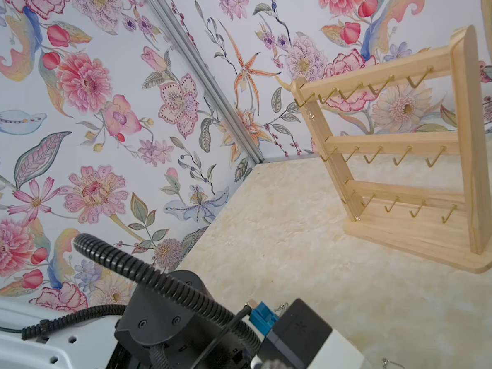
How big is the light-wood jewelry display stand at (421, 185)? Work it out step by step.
Physical size ≈ 27.3 cm
Opposite edges: (384, 63), (445, 263)
Apparent size = √((445 - 384)² + (263 - 63)²) = 209 px
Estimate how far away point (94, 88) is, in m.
0.709
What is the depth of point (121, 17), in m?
0.737
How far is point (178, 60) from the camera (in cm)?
84.6
